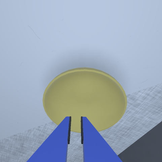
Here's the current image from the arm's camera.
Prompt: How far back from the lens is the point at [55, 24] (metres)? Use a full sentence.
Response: From the viewpoint of this photo, the point at [55, 24] is 0.181 m away.

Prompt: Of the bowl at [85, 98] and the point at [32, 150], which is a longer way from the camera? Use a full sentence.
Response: Comparing how far the bowl at [85, 98] and the point at [32, 150] are from the camera, the farther is the point at [32, 150].

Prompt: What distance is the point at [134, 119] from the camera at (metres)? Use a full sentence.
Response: The camera is separated from the point at [134, 119] by 0.283 m.

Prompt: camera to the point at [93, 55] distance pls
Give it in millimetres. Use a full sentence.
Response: The point at [93, 55] is at a depth of 204 mm.

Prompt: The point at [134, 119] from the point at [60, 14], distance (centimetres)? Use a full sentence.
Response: distance from the point at [134, 119] to the point at [60, 14] is roughly 27.7 cm

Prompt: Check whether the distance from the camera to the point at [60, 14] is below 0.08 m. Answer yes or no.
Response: No.

